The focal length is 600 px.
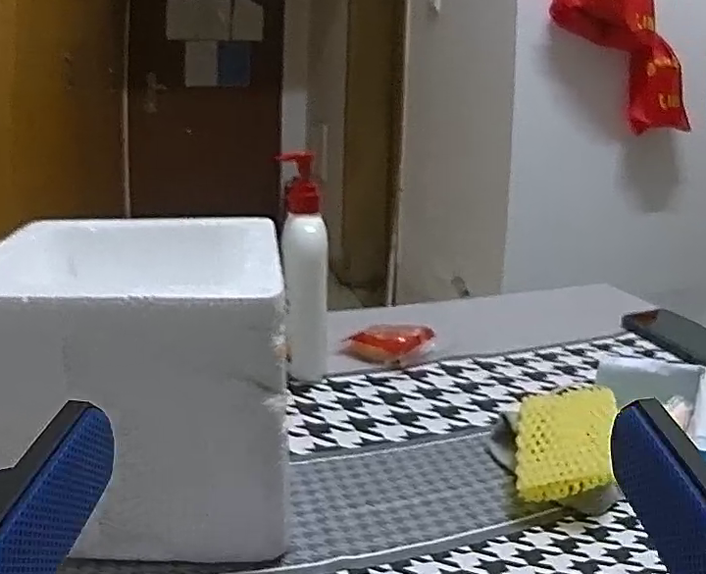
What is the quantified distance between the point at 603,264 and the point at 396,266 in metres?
0.928

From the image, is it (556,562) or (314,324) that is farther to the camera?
(314,324)

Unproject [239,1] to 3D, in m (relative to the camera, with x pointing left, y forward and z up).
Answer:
(0.753, 3.597, 1.854)

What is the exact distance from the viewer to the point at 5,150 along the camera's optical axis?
4.217 ft

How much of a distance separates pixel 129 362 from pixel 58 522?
18.6 cm

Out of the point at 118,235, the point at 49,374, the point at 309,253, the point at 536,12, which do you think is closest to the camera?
the point at 49,374

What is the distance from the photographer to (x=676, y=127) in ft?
5.077

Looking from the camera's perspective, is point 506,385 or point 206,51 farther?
point 206,51

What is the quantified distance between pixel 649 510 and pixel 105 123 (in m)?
3.184

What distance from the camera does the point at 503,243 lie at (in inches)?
63.58

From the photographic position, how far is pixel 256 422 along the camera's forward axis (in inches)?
11.26

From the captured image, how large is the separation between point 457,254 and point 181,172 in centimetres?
251.5

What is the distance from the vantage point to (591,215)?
1.646 m

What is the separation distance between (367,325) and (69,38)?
5.840 ft

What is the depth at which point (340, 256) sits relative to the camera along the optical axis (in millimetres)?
3224

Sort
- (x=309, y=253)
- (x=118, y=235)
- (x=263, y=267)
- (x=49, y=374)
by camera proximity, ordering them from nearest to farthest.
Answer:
(x=49, y=374), (x=263, y=267), (x=118, y=235), (x=309, y=253)

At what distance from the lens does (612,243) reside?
1.698m

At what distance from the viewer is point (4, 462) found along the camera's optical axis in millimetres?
271

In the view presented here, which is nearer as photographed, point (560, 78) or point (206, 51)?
point (560, 78)

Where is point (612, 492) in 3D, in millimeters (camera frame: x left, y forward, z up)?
(-169, 356, -138)

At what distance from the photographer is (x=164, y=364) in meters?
0.268

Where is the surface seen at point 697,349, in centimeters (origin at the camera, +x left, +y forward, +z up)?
(-36.0, 55.9, -7.3)

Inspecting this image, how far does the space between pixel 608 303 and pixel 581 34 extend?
1.020 m
